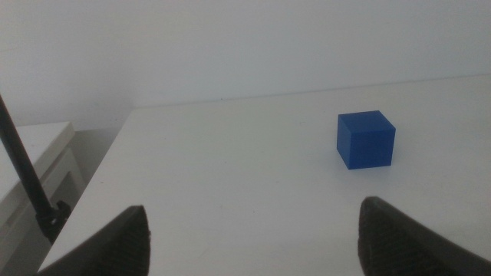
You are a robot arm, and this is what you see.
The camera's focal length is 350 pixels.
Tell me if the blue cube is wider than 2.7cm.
yes
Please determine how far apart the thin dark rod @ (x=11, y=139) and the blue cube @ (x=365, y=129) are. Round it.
~40cm
